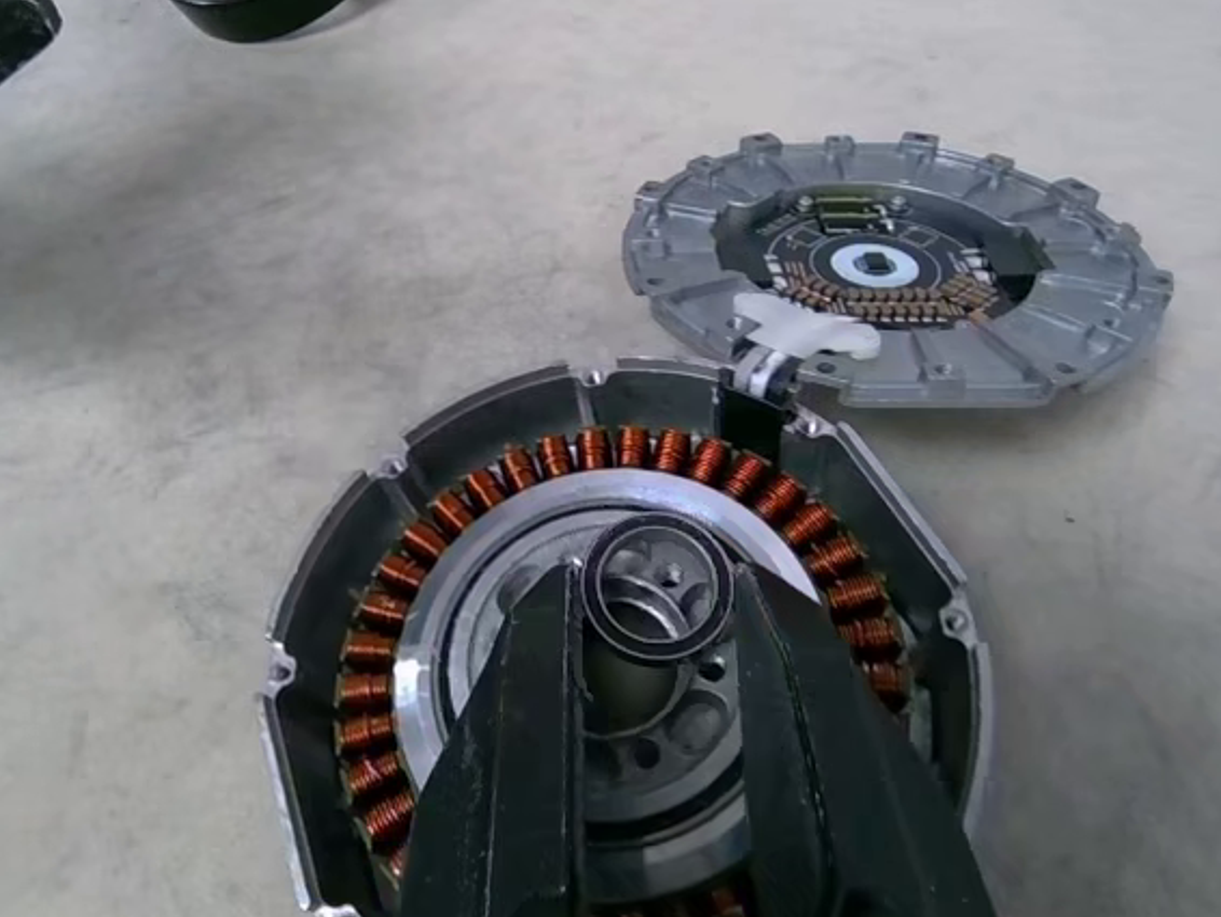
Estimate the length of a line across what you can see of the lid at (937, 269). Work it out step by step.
True size ≈ 9.0 cm
Edges: (626, 269), (1157, 269)
Size in pixels = 1157 - 626 = 531 px
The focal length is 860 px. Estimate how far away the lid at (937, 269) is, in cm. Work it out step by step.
Distance from the camera = focal length × true size / size in pixels = 860 × 9.0 / 531 = 14.6 cm
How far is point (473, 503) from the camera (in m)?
0.13
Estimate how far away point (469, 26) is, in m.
0.25
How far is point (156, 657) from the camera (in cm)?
14.5
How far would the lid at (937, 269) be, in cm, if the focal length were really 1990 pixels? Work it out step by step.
Distance from the camera = focal length × true size / size in pixels = 1990 × 9.0 / 531 = 33.7 cm
